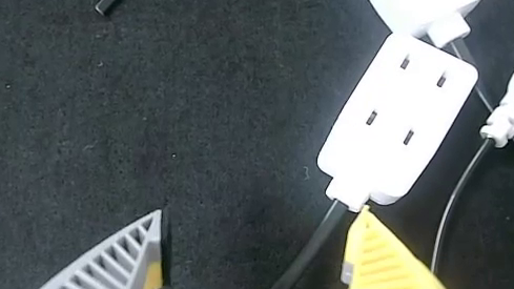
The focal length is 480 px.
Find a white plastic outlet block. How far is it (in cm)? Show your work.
Location: (402, 109)
Opposite edges: (345, 204), (437, 49)
Size in the image = √((437 − 345)² + (204 − 49)²) = 180 px
Actual size ≈ 5.7 cm
Depth = focal length × actual size / size in the image = 480 × 5.7 / 180 = 15.2 cm
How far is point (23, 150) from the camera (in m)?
0.185
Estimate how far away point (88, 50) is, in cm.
19.3
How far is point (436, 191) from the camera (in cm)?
15.9
